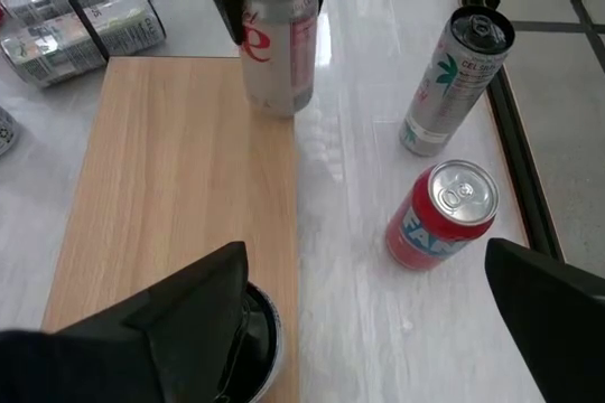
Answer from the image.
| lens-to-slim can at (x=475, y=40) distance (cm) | 29 |
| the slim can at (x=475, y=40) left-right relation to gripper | right |
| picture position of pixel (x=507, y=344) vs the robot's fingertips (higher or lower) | lower |
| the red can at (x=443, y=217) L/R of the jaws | right |
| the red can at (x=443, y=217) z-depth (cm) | 26 |
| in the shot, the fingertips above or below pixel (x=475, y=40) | below |
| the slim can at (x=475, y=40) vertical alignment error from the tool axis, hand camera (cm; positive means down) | -7 |
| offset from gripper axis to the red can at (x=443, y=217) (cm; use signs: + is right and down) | [7, 5] |
